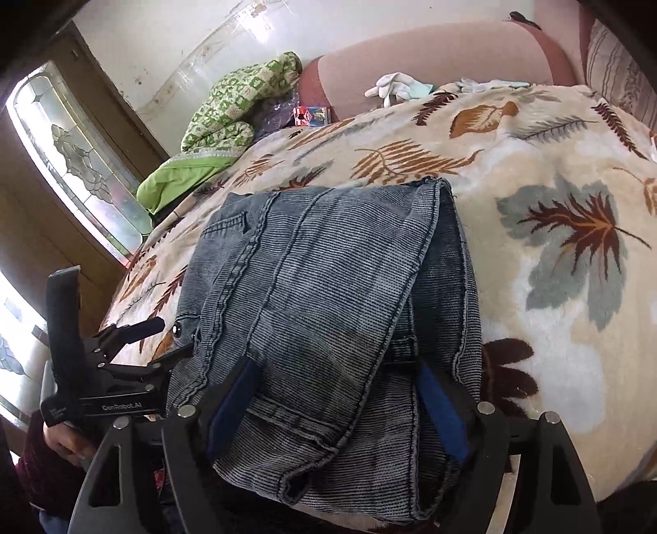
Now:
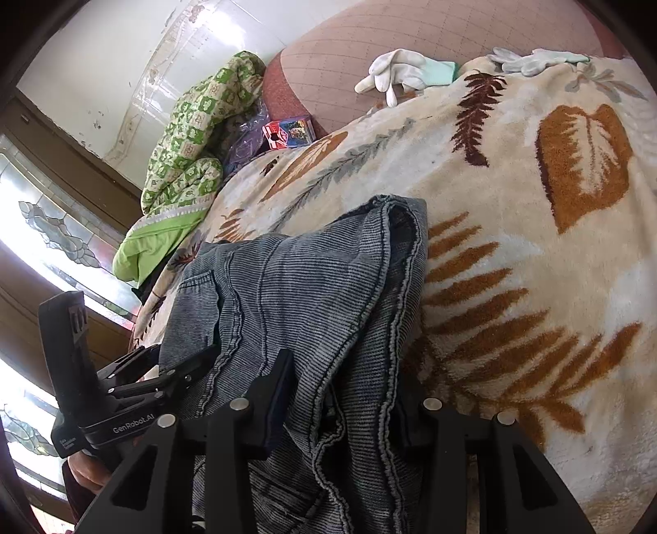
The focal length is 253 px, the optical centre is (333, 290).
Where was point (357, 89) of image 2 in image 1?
[366, 94]
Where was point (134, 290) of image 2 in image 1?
[150, 215]
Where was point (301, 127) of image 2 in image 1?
[322, 113]
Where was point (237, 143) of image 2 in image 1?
[269, 117]
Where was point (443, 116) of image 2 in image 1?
[411, 110]
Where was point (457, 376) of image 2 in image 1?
[398, 171]
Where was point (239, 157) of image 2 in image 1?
[268, 127]
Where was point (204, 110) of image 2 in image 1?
[254, 86]
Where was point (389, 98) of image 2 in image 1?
[385, 102]
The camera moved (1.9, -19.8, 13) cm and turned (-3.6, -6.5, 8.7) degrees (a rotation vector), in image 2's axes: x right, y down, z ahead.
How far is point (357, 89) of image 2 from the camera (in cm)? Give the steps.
Match in image 1: (366, 94)
Lens distortion: too large to triangulate
Depth ≈ 31.6 cm
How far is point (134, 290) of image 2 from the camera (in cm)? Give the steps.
Match in image 1: (150, 215)
Lens distortion: too large to triangulate
Depth ≈ 55.6 cm
